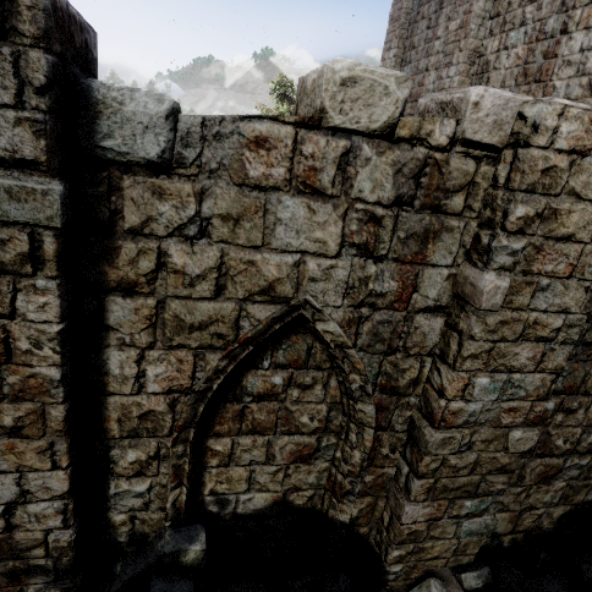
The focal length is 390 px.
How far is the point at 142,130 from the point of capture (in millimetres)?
2638

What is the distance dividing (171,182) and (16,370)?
174cm

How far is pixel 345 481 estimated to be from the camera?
4.50 metres

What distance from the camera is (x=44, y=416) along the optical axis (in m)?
2.88

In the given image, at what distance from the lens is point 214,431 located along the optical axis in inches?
160

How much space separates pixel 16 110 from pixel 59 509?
3074 millimetres

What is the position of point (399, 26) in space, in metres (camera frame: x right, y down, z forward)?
(4.09, -10.73, 15.97)

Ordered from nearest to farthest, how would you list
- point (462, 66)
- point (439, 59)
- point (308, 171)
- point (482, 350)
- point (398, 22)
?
1. point (308, 171)
2. point (482, 350)
3. point (462, 66)
4. point (439, 59)
5. point (398, 22)

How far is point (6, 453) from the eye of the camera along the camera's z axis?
2.91 meters

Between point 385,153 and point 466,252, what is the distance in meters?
1.25

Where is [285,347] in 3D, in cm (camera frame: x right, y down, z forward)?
(-11, 52, 391)

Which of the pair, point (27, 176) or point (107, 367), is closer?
point (27, 176)

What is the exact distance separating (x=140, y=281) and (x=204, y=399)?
1289 millimetres

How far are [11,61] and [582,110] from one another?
3844 mm

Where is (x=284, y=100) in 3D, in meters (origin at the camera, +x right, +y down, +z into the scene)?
(-0.79, -12.63, 25.61)

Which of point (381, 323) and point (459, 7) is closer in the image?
point (381, 323)

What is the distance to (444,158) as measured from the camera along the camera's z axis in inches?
130

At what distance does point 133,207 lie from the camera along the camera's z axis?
283 cm

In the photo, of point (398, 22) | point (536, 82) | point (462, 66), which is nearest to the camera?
point (536, 82)

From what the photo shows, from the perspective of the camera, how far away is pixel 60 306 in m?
2.64

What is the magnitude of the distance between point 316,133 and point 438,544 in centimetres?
482

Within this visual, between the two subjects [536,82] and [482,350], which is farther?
[536,82]

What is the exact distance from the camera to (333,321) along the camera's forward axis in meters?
3.58
